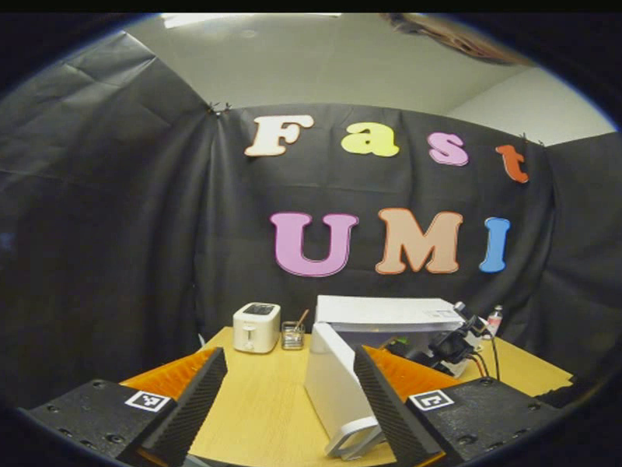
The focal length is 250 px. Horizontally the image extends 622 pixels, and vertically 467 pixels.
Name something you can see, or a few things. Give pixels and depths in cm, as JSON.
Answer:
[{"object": "wooden table", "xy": [260, 406], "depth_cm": 39.7}, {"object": "toaster", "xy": [256, 326], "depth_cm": 66.5}, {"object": "small jar", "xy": [292, 335], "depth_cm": 79.2}]

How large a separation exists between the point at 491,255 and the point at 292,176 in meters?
0.91

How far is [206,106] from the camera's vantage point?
876 millimetres

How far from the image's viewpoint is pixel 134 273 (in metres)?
0.58

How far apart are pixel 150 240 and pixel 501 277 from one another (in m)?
1.37

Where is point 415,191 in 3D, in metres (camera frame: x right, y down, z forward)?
(0.402, -0.187, 0.885)

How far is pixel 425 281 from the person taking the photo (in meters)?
0.88

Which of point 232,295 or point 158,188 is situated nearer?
point 158,188

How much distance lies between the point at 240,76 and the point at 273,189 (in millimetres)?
1419

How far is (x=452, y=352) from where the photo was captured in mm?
376

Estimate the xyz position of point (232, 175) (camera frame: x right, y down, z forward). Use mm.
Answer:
(-305, -267, 929)

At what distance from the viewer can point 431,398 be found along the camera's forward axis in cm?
6.6

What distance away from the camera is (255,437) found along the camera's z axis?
288 millimetres

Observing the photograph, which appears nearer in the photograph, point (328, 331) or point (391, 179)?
point (328, 331)

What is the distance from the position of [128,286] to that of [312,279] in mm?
636

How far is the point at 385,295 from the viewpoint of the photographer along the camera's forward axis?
89.1 centimetres

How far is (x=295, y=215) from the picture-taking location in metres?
0.91

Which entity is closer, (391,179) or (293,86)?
(391,179)
